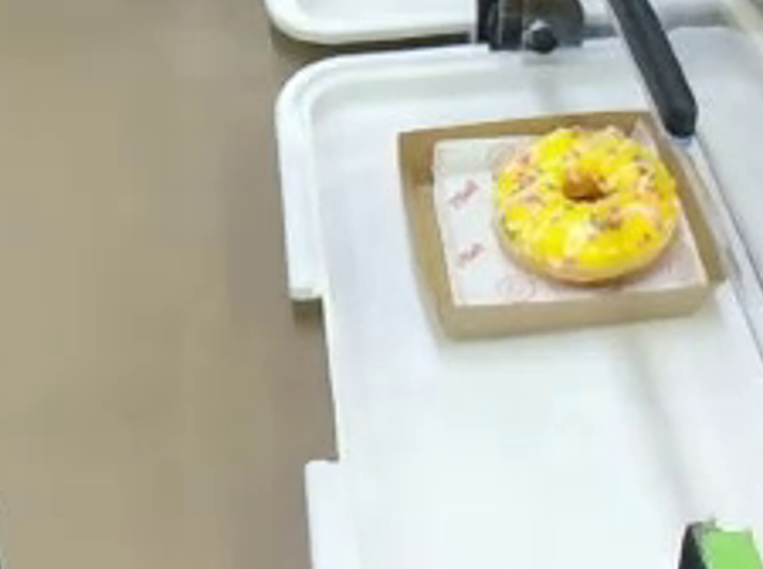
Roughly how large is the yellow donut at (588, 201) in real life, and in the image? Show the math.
Real size: about 9.2 cm
Edges: (496, 206), (676, 206)
Size in the image = 676 - 496 = 180 px
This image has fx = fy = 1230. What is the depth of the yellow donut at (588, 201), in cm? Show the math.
Distance = focal length * real size / size in the image = 1230 * 9.2 / 180 = 62.9 cm
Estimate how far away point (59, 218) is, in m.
0.676
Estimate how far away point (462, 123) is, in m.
0.687
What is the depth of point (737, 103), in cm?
41.4
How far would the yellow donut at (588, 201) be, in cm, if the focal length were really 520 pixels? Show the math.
Distance = focal length * real size / size in the image = 520 * 9.2 / 180 = 26.6 cm
